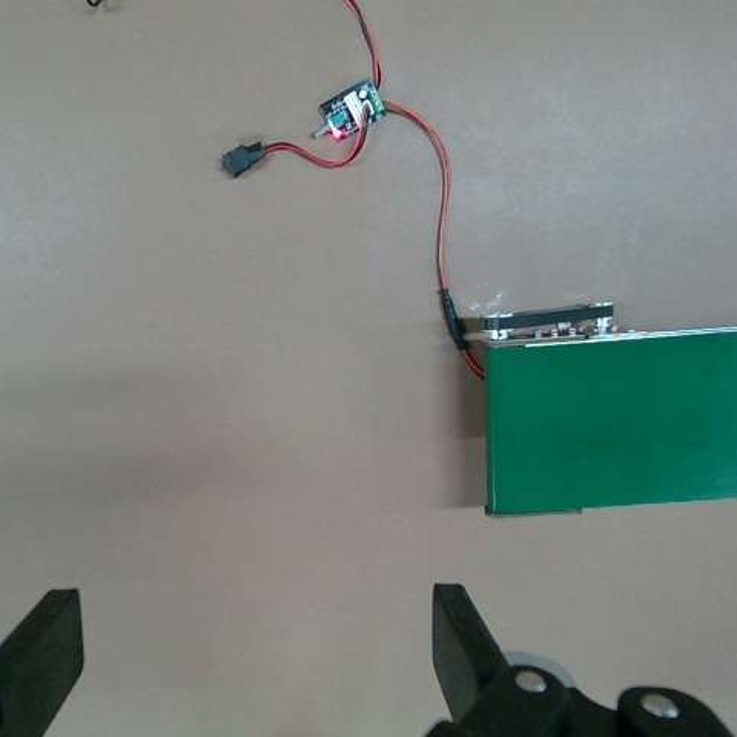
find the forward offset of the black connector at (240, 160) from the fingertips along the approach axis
37.8 centimeters

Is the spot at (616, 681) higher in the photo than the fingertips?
no

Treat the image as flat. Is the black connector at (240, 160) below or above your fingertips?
above

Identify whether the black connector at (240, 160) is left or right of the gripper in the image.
left

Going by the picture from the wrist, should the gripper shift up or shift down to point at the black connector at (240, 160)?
up

